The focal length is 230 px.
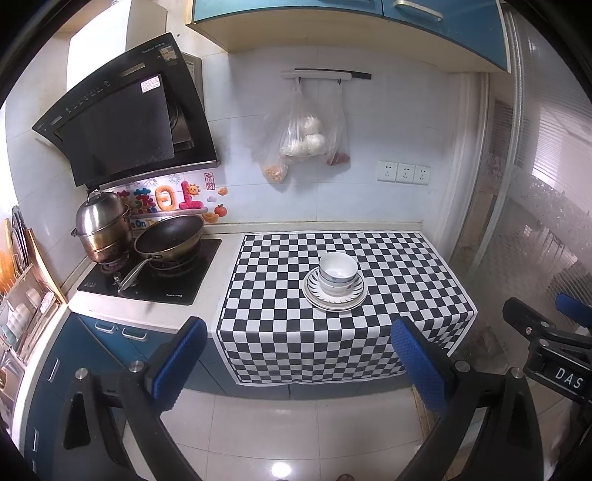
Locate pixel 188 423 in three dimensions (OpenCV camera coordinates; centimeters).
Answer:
(-56.4, 88.2, 81.3)

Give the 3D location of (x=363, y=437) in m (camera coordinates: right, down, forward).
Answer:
(0.307, 0.876, 0.766)

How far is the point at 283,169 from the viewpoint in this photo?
0.77 m

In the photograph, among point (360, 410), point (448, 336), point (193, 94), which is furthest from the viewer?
point (360, 410)

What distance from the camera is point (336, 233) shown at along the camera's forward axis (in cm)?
92.9

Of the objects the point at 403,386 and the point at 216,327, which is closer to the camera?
the point at 216,327

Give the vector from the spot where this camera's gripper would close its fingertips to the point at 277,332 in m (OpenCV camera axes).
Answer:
(-0.051, 0.166, 0.410)

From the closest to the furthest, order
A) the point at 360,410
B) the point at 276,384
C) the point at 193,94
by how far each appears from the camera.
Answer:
the point at 193,94 → the point at 276,384 → the point at 360,410

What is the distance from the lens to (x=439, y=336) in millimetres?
574

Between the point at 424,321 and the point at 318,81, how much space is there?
808 millimetres

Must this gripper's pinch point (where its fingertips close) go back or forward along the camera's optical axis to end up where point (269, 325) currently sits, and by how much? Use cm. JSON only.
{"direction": "forward", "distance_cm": 42.9}

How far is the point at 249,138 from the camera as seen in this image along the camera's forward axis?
71.7 cm

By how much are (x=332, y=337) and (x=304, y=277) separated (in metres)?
0.23

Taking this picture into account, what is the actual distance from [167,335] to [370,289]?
2.077 ft

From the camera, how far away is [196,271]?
74.2cm

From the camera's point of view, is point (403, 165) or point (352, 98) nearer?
point (352, 98)

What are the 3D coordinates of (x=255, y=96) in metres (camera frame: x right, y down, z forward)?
(-0.144, -0.524, 0.620)

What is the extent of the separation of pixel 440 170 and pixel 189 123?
951 millimetres

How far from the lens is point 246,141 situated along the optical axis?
0.73 metres

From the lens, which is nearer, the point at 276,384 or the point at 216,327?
the point at 216,327

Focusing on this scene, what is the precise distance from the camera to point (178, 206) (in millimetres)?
895

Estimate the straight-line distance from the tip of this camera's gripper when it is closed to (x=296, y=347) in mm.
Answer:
473

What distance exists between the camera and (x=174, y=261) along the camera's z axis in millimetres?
688

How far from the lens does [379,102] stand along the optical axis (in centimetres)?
62.8

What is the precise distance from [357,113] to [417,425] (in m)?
1.42

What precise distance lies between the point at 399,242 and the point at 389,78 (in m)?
0.65

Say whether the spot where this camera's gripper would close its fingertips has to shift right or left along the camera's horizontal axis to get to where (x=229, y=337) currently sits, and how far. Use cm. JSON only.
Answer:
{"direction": "left", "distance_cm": 17.9}
